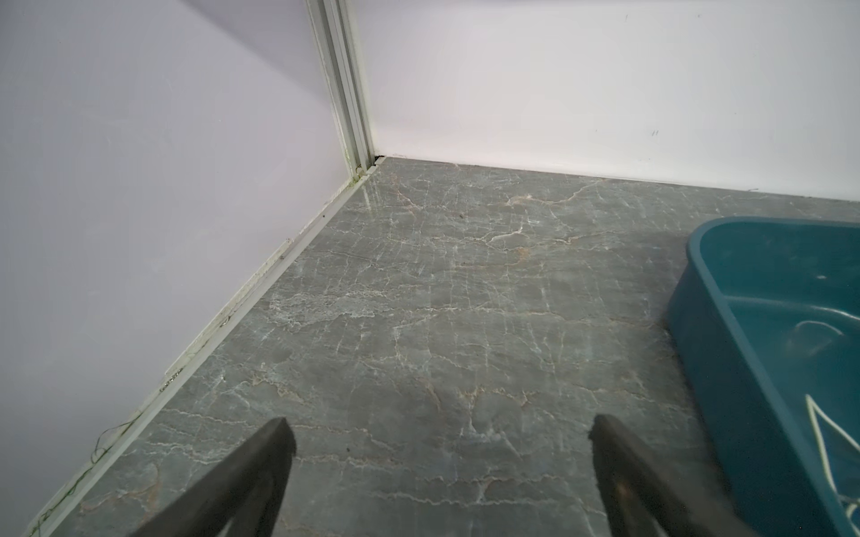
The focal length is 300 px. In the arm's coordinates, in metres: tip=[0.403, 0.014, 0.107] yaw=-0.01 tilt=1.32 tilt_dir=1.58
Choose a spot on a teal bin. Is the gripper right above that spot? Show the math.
Teal bin: pixel (707, 334)
Spot straight below the gripper: (444, 517)
Error right in the picture ~ 0.149 m
Error up in the picture ~ 0.063 m
Picture right, in the arm's axes = (cos(yaw), sin(yaw)) = (cos(-0.01), sin(-0.01)) = (1.000, -0.010)
Picture up, in the arm's axes = (-sin(yaw), cos(yaw)) = (0.010, 1.000)
Move = error right * picture right + error up * picture up = 0.149 * (1.000, -0.010) + 0.063 * (0.010, 1.000) = (0.150, 0.062) m
New position = tip + move = (0.403, 0.014) + (0.150, 0.062) = (0.553, 0.076) m
Distance to move = sqrt(0.150**2 + 0.062**2) = 0.162 m
Lined up (within 0.02 m)? 0.162 >= 0.02, so no
